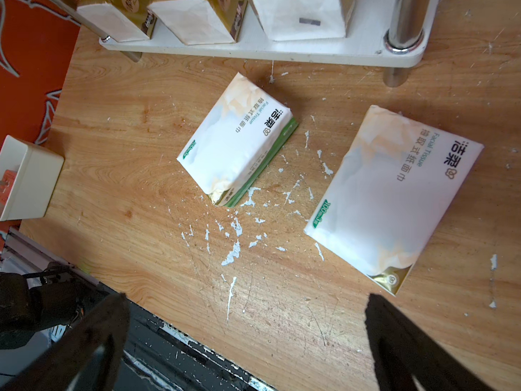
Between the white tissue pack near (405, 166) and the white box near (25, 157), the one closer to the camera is the white tissue pack.
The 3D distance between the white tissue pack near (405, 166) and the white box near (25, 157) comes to 63.3 centimetres.
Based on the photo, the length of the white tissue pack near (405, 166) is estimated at 12.9 centimetres.
